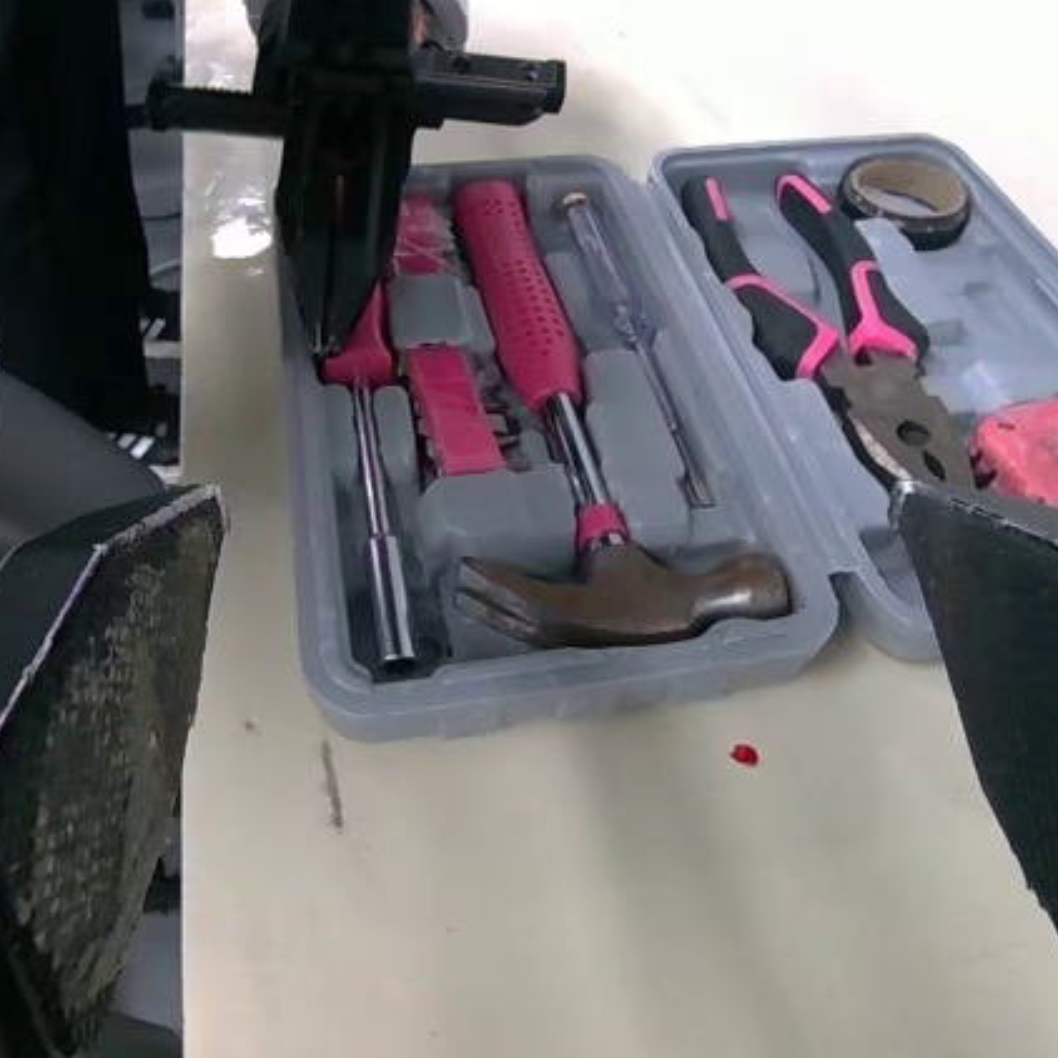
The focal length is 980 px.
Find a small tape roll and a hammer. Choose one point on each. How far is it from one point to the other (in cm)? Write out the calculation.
Small tape roll: at (913, 194), depth ≈ 33.7 cm
Hammer: at (630, 600), depth ≈ 21.7 cm
Gap across the image ≈ 17.2 cm
Depth gap = 33.7 − 21.7 = 12.0 cm
Straight-line distance = √(gap across the image² + depth gap²) = √(17.2² + 12.0²) = 21.0 cm
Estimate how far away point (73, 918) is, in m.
0.07
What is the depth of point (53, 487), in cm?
38.6
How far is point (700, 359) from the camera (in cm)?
27.3
